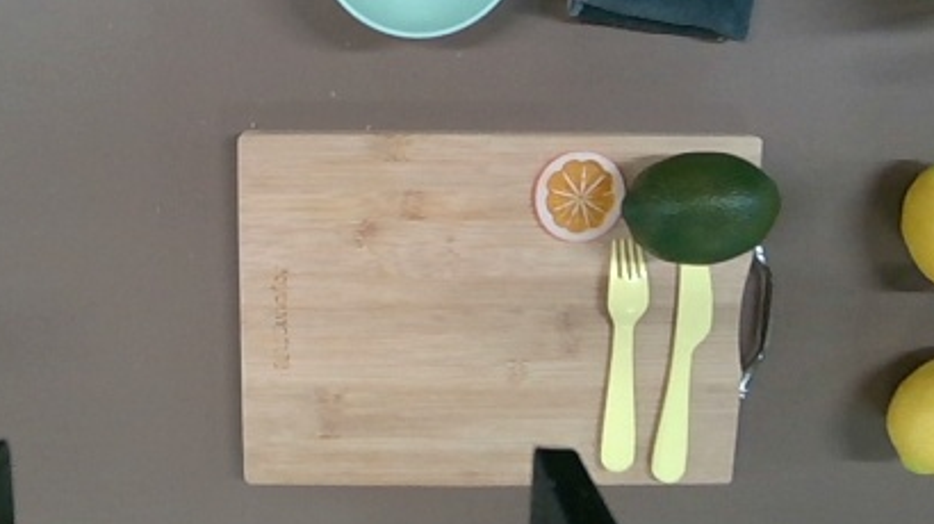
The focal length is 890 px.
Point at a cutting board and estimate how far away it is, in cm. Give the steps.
Position in the image: (427, 338)
Endpoints: (498, 135), (498, 484)
Size in the image = 484 − 135 = 349 px
Physical size ≈ 23.9 cm
Distance from the camera = focal length × physical size / size in the image = 890 × 23.9 / 349 = 60.9 cm
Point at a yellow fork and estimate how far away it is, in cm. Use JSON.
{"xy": [629, 297], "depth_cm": 56.1}
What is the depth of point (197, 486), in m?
0.609
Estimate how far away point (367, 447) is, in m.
0.591
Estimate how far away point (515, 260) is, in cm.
56.6
